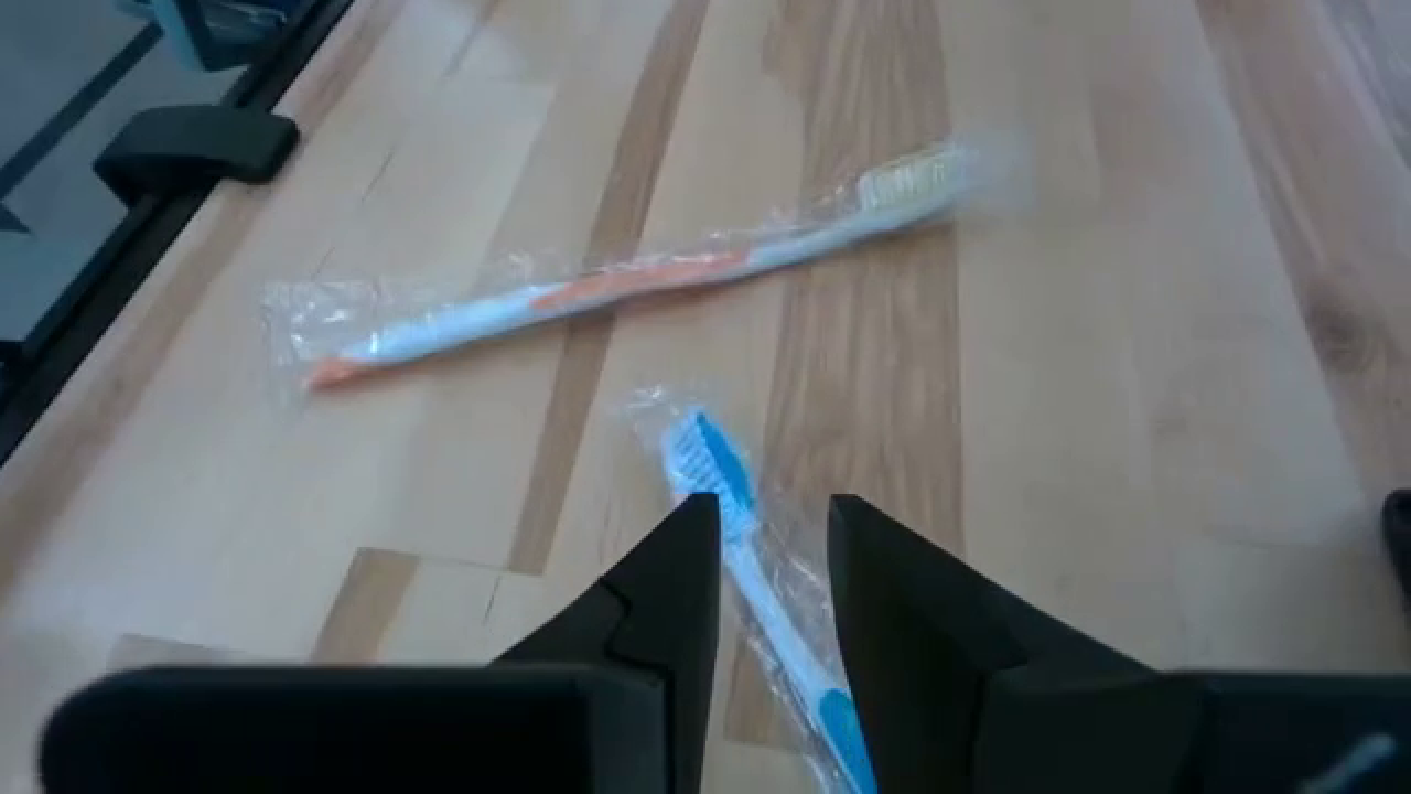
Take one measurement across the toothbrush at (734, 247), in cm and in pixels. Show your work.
True size: about 19.3 cm
Endpoints: (313, 387), (970, 170)
Size in pixels = sqrt((970 - 313)^2 + (387 - 170)^2) = 692 px
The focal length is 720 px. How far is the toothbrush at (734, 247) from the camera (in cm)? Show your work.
Depth = focal length * true size / size in pixels = 720 * 19.3 / 692 = 20.1 cm
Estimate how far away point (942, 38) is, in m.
0.253
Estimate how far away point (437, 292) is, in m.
0.200
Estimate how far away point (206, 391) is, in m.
0.186
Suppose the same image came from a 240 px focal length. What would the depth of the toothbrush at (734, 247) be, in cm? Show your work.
Depth = focal length * true size / size in pixels = 240 * 19.3 / 692 = 6.7 cm
